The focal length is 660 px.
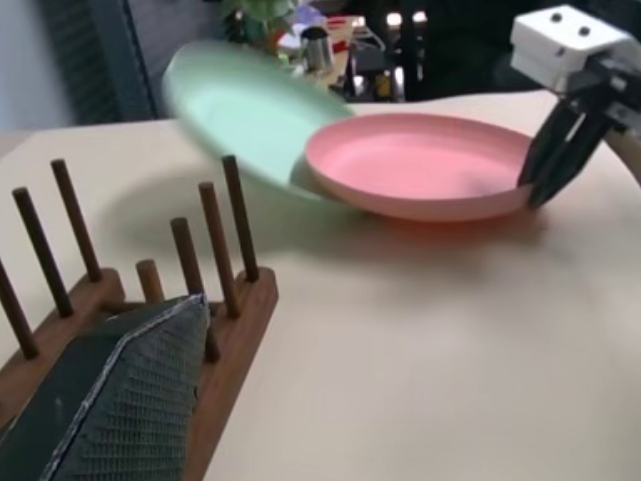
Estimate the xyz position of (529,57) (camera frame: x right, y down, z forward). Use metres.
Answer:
(0.122, -0.106, 0.377)

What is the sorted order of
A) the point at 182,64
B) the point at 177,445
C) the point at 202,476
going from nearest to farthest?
the point at 177,445 < the point at 202,476 < the point at 182,64

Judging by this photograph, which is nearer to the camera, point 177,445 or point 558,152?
point 177,445

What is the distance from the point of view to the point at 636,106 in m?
0.36

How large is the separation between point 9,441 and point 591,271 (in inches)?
14.69

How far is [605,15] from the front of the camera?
1.257 ft

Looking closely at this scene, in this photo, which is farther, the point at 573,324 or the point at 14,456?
the point at 573,324

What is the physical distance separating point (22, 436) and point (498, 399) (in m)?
0.27

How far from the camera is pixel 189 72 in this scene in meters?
0.51

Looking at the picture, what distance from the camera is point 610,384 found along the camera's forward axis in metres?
0.30

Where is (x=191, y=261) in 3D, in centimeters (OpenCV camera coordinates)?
(-6.0, 1.0, 31.8)

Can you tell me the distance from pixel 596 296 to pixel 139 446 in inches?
13.21

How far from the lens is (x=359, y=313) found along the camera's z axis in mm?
377

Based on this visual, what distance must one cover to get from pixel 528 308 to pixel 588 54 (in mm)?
143

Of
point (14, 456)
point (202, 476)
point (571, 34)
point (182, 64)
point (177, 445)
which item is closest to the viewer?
point (14, 456)

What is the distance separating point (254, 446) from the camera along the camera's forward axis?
0.974 feet

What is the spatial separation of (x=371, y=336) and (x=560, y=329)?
0.10 meters

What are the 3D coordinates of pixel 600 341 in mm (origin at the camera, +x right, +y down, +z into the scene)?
(144, 52, 328)

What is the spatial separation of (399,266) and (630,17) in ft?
0.66

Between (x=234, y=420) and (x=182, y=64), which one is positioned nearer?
(x=234, y=420)

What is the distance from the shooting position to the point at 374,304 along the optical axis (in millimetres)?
382

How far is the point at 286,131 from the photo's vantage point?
55.2 cm

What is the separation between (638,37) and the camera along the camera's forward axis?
0.37 metres
